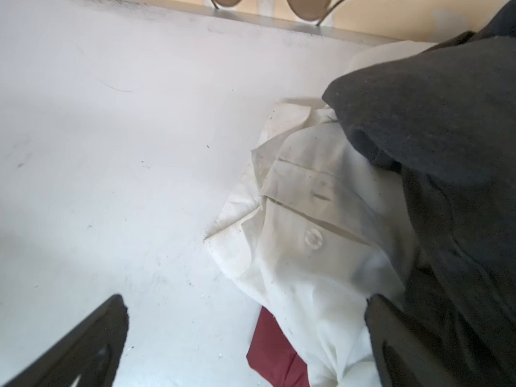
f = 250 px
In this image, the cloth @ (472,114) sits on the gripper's right.
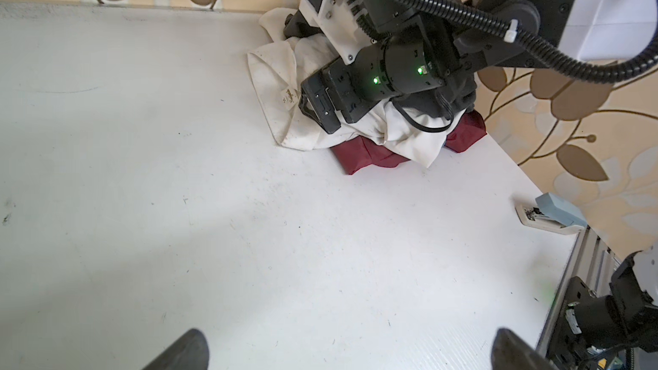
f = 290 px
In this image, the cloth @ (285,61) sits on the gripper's left.
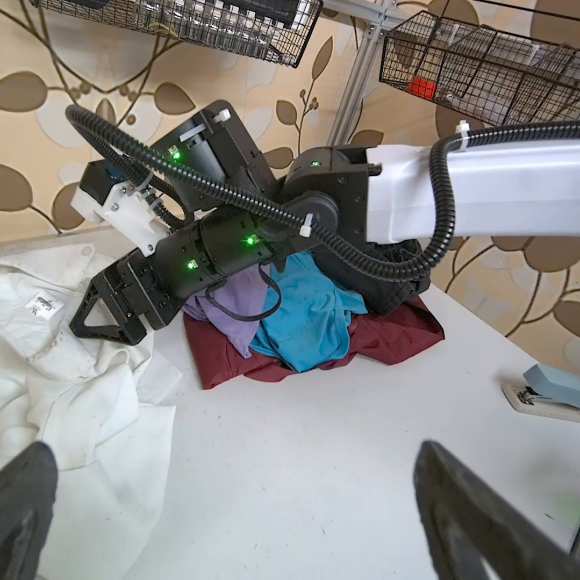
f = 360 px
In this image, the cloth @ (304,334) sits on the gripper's right.
